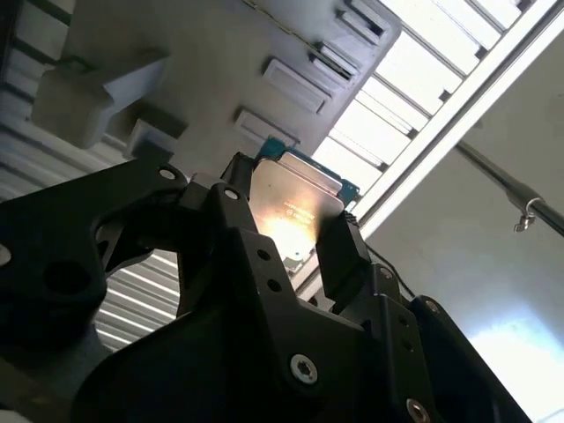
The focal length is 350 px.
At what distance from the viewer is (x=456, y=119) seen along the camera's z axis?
1.010ft

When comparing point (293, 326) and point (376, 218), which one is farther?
point (376, 218)

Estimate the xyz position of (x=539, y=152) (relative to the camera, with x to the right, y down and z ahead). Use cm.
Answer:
(90.3, -20.3, 120.5)

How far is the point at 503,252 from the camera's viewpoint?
56.41 inches

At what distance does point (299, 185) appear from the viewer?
0.463 ft

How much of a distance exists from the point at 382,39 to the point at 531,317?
189.4cm

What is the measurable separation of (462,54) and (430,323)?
0.852 ft

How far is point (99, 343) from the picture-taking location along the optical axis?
0.064 meters

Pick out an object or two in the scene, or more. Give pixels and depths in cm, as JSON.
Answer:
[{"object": "cpu", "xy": [296, 204], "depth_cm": 14.4}]

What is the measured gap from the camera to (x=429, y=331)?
4.10 inches

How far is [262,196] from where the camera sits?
0.140 meters

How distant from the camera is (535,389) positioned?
76.91 inches

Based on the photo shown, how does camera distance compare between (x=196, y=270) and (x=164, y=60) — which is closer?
(x=196, y=270)

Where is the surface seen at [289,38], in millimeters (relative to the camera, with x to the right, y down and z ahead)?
(6, -134, 269)

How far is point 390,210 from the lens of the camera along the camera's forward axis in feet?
1.165

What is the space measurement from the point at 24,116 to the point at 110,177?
0.293 meters

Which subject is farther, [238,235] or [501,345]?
[501,345]

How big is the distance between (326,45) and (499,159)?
120.0cm
